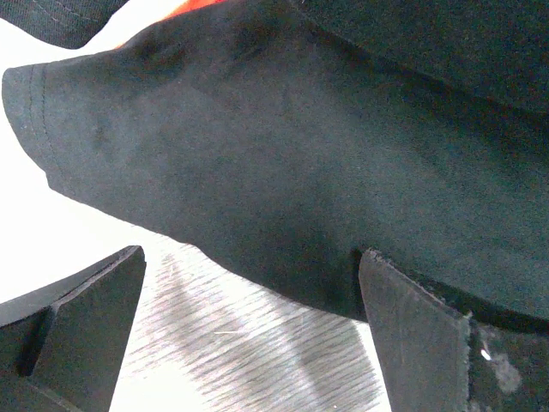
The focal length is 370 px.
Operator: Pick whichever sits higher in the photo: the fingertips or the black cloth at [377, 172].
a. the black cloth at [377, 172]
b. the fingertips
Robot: a.
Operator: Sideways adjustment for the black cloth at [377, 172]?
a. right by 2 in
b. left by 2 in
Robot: a.
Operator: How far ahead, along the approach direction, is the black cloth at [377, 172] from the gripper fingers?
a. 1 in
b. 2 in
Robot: a.
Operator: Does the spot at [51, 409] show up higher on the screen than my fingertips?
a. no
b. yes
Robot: a.
